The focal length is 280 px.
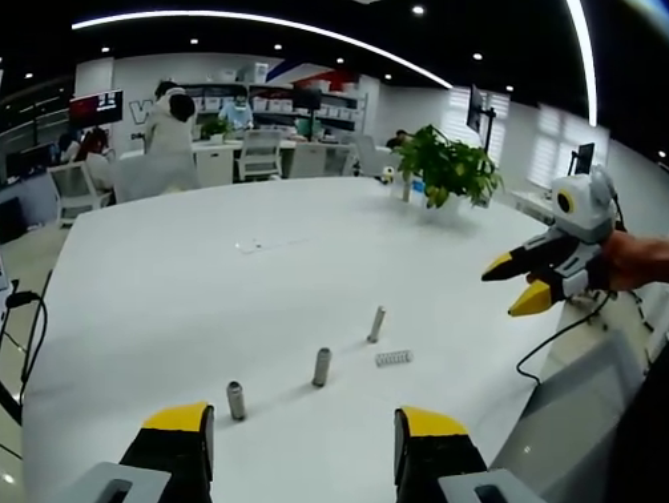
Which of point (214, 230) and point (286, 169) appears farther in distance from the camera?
point (286, 169)

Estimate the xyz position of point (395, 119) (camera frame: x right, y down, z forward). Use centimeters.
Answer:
(165.8, -352.3, 677.4)

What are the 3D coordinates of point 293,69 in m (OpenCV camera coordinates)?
(-0.819, -4.131, 5.356)

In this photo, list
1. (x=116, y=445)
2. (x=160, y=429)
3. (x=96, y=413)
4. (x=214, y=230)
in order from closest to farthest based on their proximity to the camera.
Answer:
(x=160, y=429) → (x=116, y=445) → (x=96, y=413) → (x=214, y=230)

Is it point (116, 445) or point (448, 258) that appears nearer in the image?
point (116, 445)

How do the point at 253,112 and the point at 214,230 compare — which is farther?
the point at 253,112

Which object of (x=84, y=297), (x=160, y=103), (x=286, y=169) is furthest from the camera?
(x=286, y=169)

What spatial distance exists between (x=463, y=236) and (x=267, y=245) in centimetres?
65.0

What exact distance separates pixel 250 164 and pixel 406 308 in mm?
2909

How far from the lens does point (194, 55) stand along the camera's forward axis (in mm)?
4205

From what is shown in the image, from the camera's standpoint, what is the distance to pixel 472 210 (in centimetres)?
129.4

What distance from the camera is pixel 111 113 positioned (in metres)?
2.084

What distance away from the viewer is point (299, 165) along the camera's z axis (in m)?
3.212

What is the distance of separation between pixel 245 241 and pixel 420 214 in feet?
2.210

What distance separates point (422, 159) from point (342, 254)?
1.576 feet

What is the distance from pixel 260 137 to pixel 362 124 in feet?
14.597

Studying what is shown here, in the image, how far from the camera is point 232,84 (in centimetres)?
462.4

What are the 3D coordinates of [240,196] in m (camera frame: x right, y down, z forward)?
(-0.336, -0.205, 0.964)

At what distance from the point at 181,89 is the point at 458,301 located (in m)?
2.375

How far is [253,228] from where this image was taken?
707 millimetres

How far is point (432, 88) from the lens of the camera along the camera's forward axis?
5.763 meters

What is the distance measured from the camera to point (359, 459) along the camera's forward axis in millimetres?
222

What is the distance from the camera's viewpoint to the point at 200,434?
66 millimetres
